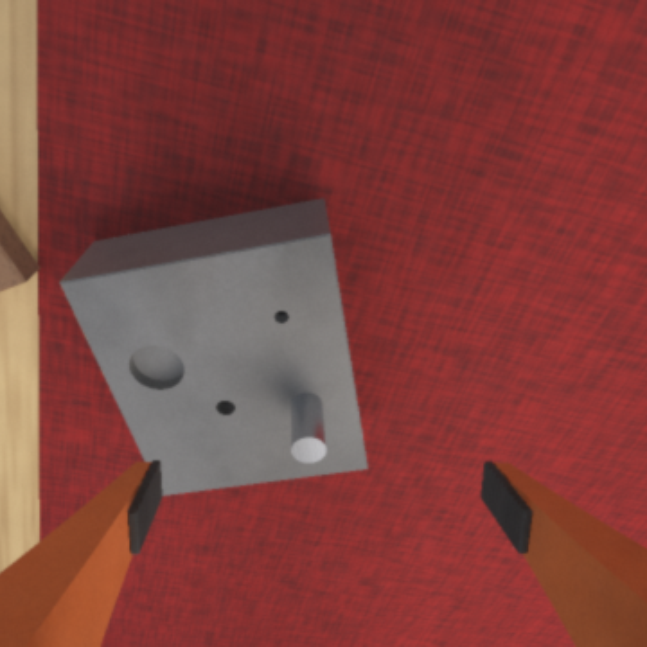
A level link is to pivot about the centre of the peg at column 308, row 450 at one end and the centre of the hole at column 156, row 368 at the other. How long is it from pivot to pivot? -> 0.047 m
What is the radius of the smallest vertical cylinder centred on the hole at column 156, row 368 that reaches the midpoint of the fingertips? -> 0.048 m
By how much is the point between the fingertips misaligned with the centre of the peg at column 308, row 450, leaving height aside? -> 0.011 m
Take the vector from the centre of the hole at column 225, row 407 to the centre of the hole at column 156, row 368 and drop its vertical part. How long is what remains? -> 0.025 m
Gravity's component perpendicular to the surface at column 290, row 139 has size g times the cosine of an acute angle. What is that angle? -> 0°
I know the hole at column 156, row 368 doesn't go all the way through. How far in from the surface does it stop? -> 0.004 m
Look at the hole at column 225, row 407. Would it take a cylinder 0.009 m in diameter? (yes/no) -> no
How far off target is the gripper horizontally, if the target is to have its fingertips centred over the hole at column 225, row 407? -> 0.031 m
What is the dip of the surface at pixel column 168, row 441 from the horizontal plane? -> 0°
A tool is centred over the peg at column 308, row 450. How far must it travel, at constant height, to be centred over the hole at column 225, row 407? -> 0.026 m
